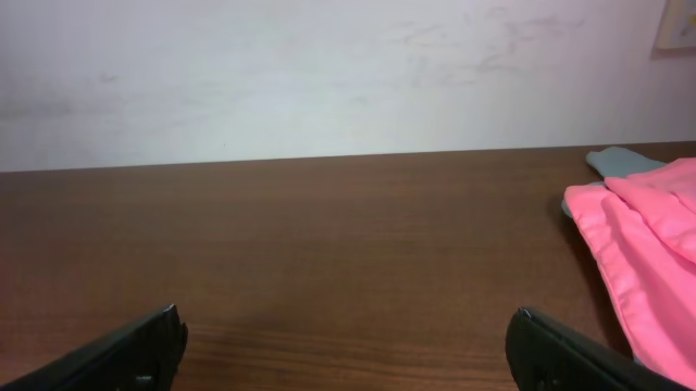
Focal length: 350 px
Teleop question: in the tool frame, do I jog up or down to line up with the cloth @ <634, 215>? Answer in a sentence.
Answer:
In the end effector's frame, the vertical direction toward the cloth @ <634, 215> is down.
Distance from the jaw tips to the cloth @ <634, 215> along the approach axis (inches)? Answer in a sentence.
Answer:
The approach depth from the fingertips to the cloth @ <634, 215> is about 9.0 inches.
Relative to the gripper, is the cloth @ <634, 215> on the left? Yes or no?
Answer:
No.
